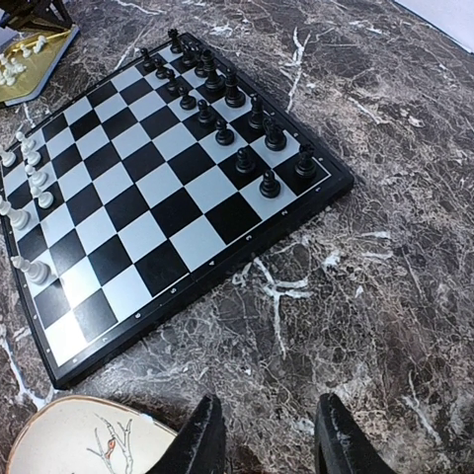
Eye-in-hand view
Query: how far is the small white pawn seen at (37, 271) off the gripper centerline, left or right?
Result: 7.5 inches left
Query: What is the Euclidean distance from the gripper fingertips to the board seen at (153, 217)?
Result: 7.6 inches
Query: Moving forward 3.6 inches along where it's aimed, does the hand stay short of the small white pawn seen at (37, 271)?
Result: yes
